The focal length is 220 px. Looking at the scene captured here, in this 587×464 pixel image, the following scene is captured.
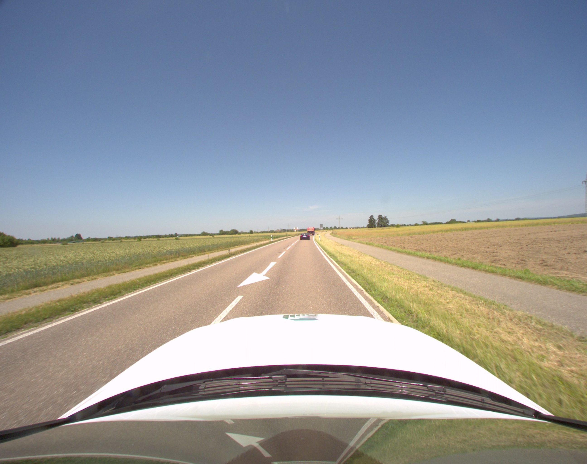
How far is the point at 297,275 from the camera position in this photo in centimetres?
761

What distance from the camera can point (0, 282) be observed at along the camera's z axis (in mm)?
8582

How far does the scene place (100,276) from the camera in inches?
453

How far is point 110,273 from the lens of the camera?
12182 mm

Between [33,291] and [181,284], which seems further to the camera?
[33,291]

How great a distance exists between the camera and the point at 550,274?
27.4 ft

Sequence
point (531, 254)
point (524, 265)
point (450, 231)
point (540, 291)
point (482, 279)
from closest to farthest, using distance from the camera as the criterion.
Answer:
1. point (540, 291)
2. point (482, 279)
3. point (524, 265)
4. point (531, 254)
5. point (450, 231)

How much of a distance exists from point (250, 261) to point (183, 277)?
14.5ft

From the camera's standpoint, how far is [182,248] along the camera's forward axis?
20.8m

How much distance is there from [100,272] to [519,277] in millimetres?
19197

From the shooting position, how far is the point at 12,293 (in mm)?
8435

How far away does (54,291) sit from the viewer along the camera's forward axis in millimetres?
8873

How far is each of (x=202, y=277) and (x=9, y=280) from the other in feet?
28.1

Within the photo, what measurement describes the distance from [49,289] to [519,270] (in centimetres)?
1882

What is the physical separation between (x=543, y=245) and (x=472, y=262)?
13171mm

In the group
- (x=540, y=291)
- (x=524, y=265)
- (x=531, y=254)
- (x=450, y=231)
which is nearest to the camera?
(x=540, y=291)

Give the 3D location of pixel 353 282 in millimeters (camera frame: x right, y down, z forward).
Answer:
(1650, 1527, 6526)

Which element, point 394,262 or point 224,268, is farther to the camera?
point 394,262

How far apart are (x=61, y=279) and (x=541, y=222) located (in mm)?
85906

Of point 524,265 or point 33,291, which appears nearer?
point 33,291

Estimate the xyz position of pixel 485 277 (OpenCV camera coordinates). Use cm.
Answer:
(677, 167, 789)

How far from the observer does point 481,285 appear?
682cm

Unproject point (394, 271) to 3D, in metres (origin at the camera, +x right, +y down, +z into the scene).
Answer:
(3.76, 1.56, 8.57)
